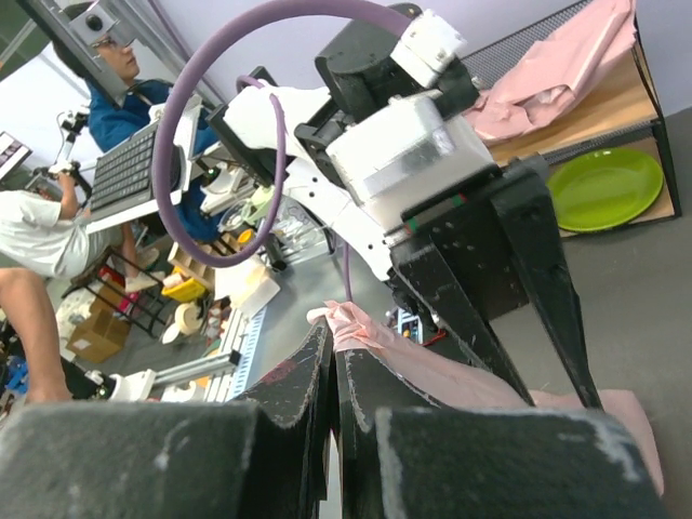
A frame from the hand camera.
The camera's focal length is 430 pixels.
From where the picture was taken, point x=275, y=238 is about 1.078 meters away.
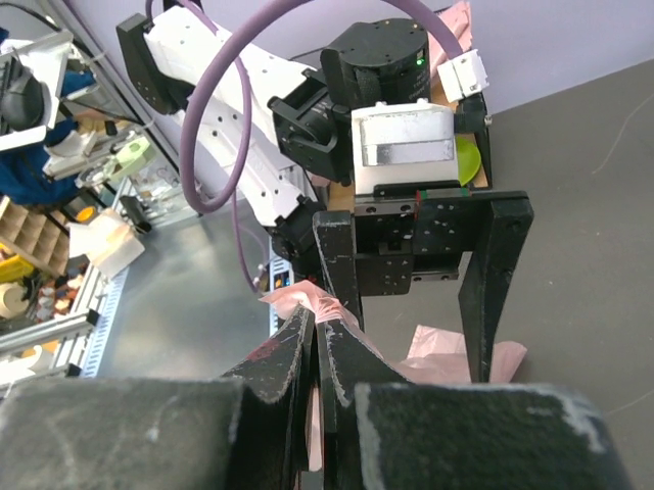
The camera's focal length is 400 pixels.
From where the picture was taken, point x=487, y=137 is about 0.698 meters away.
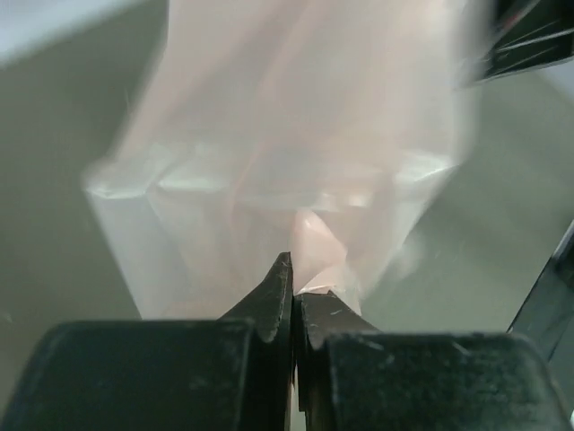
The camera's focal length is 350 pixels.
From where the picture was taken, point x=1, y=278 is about 0.360 meters away.
